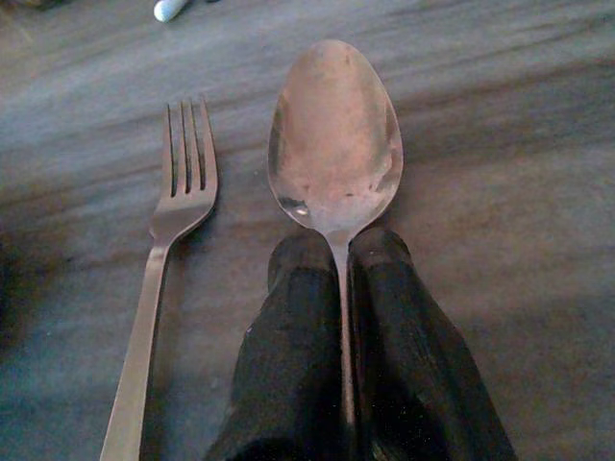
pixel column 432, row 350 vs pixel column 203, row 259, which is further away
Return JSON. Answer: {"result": "pixel column 203, row 259"}
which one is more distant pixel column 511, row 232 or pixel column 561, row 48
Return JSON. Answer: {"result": "pixel column 561, row 48"}
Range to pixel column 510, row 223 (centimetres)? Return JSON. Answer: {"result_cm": 9.8}
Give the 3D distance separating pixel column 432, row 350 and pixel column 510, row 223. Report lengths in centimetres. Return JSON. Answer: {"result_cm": 5.0}
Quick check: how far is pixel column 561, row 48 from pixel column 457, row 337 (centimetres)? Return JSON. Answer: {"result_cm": 11.8}
